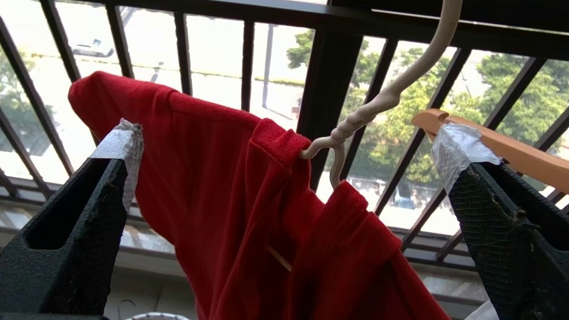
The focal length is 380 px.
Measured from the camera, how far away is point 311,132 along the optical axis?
2.808ft

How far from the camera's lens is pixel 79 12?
69.2 centimetres

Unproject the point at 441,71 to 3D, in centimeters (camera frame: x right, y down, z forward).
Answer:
(29.2, -16.6, 72.7)

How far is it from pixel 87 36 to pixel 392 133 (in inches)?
26.63

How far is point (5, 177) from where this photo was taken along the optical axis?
118.8 centimetres

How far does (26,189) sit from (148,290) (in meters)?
0.541

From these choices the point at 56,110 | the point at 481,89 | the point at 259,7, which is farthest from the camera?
the point at 56,110

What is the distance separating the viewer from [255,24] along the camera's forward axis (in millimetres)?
687

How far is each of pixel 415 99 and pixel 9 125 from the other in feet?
3.386

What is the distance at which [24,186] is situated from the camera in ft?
4.007

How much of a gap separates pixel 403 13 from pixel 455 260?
0.837 meters

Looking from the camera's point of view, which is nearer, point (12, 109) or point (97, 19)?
point (97, 19)

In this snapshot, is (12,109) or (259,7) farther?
(12,109)

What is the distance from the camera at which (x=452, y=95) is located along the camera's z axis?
29.96 inches

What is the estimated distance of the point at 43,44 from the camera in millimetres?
762

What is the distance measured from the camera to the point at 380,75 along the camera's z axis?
2.385 feet

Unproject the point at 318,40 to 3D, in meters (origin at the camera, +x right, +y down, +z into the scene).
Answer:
(0.062, -0.216, 0.690)

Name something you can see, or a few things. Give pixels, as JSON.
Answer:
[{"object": "white wire hanger", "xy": [398, 87]}]
